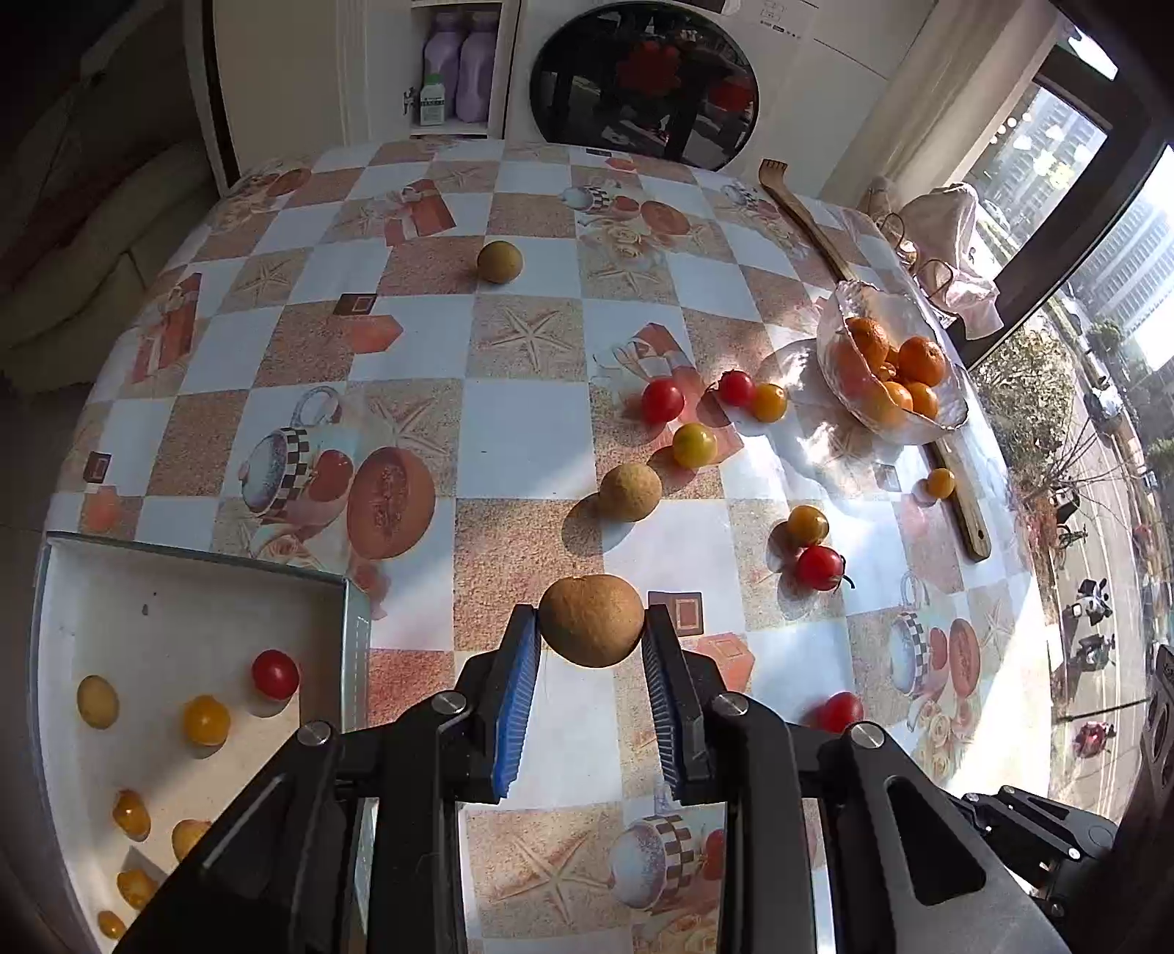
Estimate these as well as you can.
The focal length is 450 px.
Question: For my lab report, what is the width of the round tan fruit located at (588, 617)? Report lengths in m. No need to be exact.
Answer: 0.03 metres, roughly.

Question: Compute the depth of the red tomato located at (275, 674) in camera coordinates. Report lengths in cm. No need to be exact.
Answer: 13 centimetres or so.

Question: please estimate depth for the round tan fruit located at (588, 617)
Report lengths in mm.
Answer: Its depth is about 108 millimetres.

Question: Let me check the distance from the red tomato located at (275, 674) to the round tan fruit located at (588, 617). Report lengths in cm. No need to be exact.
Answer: Roughly 13 centimetres in a straight line.

